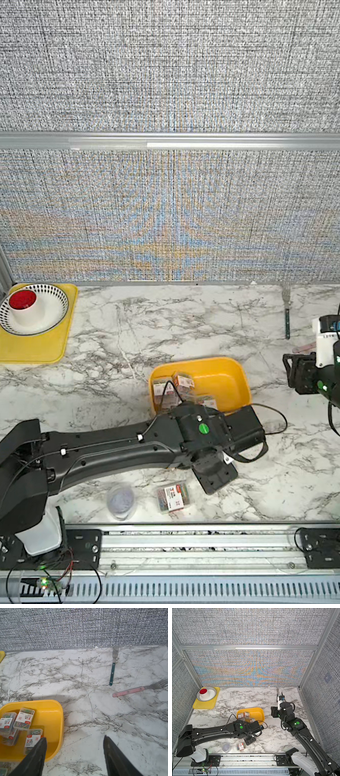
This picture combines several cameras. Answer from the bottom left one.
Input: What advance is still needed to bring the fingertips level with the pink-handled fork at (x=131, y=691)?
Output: 10.2 inches
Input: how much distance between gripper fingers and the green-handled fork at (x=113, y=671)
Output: 15.1 inches
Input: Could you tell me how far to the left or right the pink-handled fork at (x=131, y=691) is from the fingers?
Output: 8.5 inches to the right
